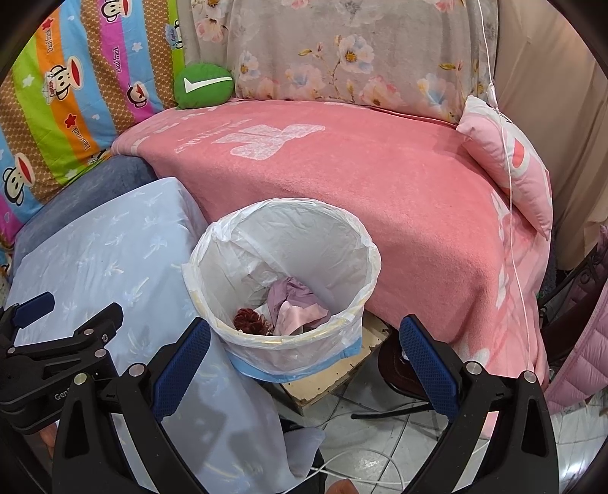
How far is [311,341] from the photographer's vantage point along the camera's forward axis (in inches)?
8.52

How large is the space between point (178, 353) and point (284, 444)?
18.5cm

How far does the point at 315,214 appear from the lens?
0.38 meters

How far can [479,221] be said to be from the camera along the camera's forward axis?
0.32 metres

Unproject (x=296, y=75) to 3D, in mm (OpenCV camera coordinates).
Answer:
(-43, -814, 837)

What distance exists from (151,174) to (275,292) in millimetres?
729

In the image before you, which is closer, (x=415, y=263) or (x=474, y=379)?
(x=474, y=379)

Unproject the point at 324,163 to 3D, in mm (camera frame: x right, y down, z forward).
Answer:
(36, -176, 427)

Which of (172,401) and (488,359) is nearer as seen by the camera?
(172,401)

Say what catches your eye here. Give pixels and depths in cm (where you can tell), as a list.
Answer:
- pink pillow [491,144]: 36.5 cm
- light blue palm-print cover [106,258]: 31.2 cm
- white-lined bin [285,274]: 47.7 cm
- pink padded jacket [585,342]
- pink blanket [342,171]: 40.5 cm
- floral fabric [342,53]

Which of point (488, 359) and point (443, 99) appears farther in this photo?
point (443, 99)

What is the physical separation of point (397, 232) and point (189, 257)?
308 millimetres

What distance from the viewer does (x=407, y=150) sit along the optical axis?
0.48m

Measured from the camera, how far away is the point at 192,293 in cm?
25.2

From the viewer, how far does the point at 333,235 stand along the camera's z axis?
0.38 meters

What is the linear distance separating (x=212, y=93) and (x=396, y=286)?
4.230 feet

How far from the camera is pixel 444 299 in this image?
321 mm

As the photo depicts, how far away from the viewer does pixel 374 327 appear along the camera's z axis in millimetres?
486
